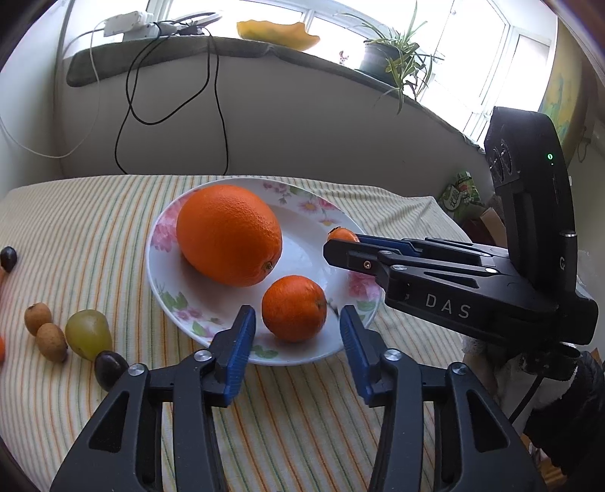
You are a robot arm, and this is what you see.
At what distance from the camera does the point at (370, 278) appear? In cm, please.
17.5 cm
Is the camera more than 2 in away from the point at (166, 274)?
Yes
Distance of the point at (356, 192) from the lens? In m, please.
0.327 m
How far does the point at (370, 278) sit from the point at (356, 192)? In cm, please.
19.0 cm
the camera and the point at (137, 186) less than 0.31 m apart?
Yes
